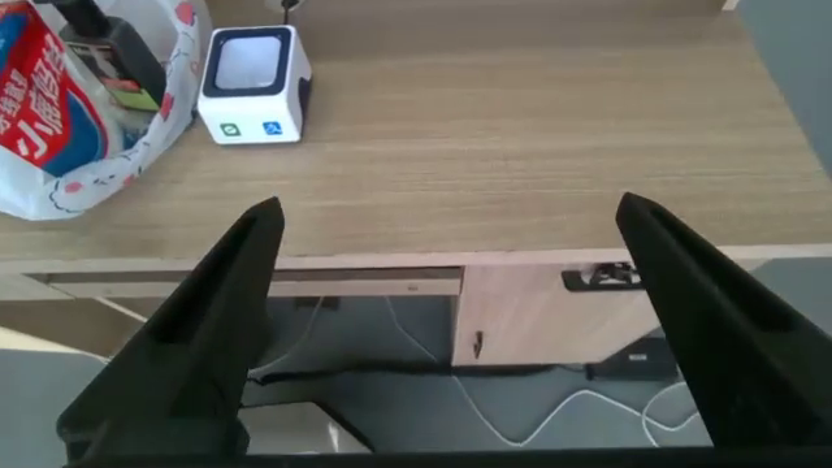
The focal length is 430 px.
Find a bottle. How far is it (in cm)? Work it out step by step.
Location: (99, 37)
Opposite edges: (85, 65), (130, 25)
Span in pixels = √((130 − 85)² + (65 − 25)²) = 60 px
Actual span ≈ 6.2 cm
Depth = focal length × actual span / span in pixels = 430 × 6.2 / 60 = 44.4 cm
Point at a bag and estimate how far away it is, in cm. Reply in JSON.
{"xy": [70, 181], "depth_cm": 40.3}
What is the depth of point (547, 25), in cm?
53.0
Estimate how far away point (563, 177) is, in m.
0.425
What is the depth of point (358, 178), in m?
0.426
